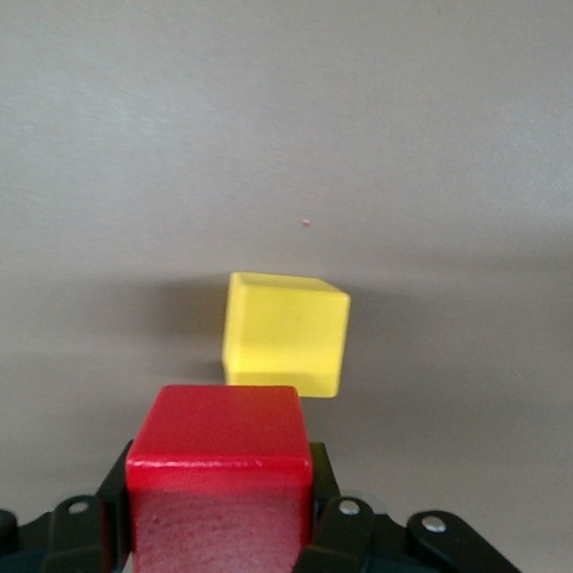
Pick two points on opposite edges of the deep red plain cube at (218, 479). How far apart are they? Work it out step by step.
Actual size ≈ 4.9 cm
Endpoints: (127, 479), (312, 479)
Size in the image = 312 - 127 = 185 px
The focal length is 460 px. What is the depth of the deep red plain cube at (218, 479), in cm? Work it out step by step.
Distance = focal length * actual size / size in the image = 460 * 4.9 / 185 = 12.2 cm
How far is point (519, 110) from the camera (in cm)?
23.6
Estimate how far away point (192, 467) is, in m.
0.120
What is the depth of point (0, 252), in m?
0.219
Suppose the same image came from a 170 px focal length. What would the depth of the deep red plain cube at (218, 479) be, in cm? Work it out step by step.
Distance = focal length * actual size / size in the image = 170 * 4.9 / 185 = 4.5 cm
